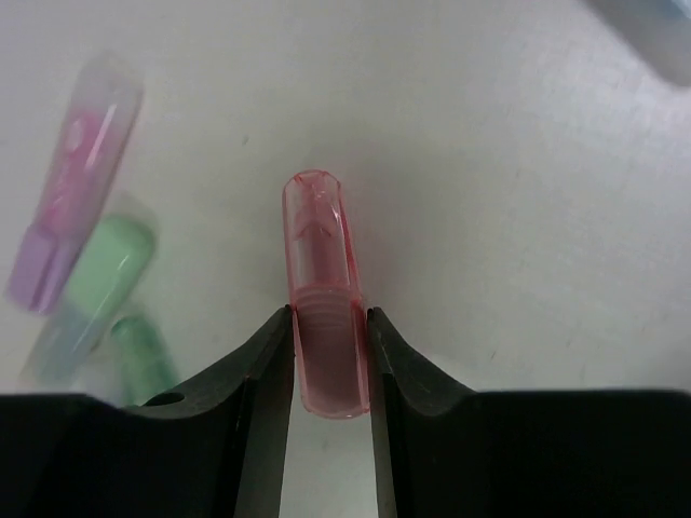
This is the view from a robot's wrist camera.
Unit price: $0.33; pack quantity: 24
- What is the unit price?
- $0.33
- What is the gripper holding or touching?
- It has a translucent pink plastic object between its black fingers.
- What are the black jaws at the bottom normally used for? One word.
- Gripping
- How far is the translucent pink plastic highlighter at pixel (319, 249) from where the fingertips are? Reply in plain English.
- It's 1.0 inches.
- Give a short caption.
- Robot gripper with pink plastic object
